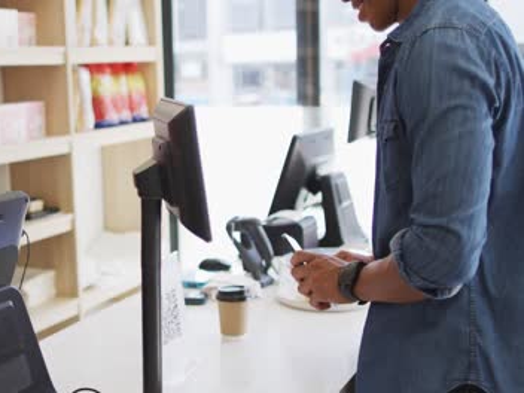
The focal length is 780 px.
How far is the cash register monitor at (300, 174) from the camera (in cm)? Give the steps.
Edge pixels: (331, 128), (269, 215)
Physical size ≈ 35.2 cm
Size in the image = √((331 - 269)² + (215 - 128)²) = 107 px
Distance = focal length × physical size / size in the image = 780 × 35.2 / 107 = 256.6 cm
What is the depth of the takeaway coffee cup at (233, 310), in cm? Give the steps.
Edge pixels: (230, 285), (236, 336)
Physical size ≈ 12.3 cm
Size in the image = √((236 - 230)² + (336 - 285)²) = 51 px
Distance = focal length × physical size / size in the image = 780 × 12.3 / 51 = 188.1 cm
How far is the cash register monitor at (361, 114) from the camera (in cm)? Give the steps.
Edge pixels: (364, 79), (360, 138)
Physical size ≈ 20.8 cm
Size in the image = √((364 - 360)² + (138 - 79)²) = 59 px
Distance = focal length × physical size / size in the image = 780 × 20.8 / 59 = 275.0 cm
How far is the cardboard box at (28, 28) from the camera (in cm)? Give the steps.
Edge pixels: (27, 11), (27, 46)
Physical size ≈ 13.2 cm
Size in the image = 46 - 11 = 35 px
Distance = focal length × physical size / size in the image = 780 × 13.2 / 35 = 294.2 cm
